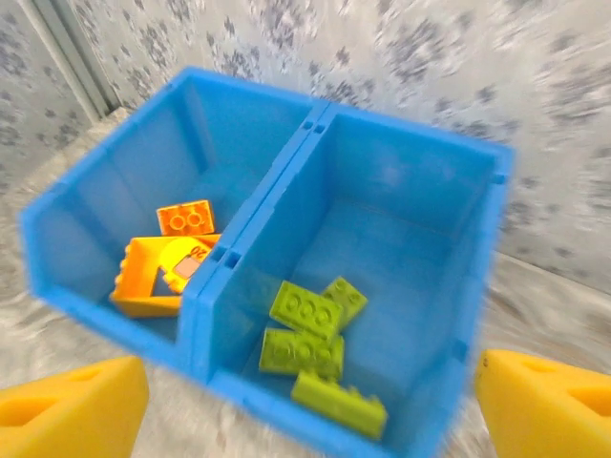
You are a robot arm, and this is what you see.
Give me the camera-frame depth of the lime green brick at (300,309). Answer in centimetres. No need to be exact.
About 30 centimetres.
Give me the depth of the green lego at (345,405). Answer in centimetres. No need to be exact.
About 25 centimetres.
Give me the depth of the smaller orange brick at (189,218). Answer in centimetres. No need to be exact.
About 36 centimetres.
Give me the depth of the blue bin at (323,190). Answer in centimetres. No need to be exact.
About 34 centimetres.
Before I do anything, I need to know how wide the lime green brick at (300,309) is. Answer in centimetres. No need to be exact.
About 3 centimetres.
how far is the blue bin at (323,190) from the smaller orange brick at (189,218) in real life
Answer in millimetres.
About 130 millimetres.
